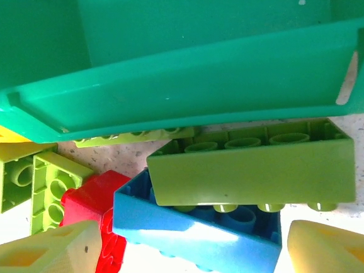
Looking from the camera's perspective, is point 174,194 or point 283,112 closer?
point 283,112

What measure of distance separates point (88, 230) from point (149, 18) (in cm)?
8.4

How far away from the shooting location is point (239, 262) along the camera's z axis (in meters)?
0.08

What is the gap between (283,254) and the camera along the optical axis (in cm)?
11.1

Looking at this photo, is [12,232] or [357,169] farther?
[12,232]

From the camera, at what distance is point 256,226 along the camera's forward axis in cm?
8.9

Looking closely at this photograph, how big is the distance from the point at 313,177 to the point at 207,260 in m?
0.05

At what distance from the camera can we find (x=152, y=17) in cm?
10.1

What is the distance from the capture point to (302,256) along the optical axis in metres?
0.08

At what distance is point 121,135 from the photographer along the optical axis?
0.369 ft

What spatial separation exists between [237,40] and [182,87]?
0.059 ft

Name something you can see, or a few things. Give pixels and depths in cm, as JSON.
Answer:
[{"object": "green bin", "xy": [176, 82], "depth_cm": 6.4}]

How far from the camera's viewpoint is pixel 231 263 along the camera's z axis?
85 millimetres

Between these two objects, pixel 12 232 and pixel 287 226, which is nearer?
pixel 287 226

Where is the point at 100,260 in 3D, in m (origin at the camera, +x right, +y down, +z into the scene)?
(-0.040, 0.061, 0.121)

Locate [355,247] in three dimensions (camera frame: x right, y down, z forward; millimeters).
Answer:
(50, 32, 67)

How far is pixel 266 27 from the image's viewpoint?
8.8 cm

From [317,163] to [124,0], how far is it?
3.77 inches
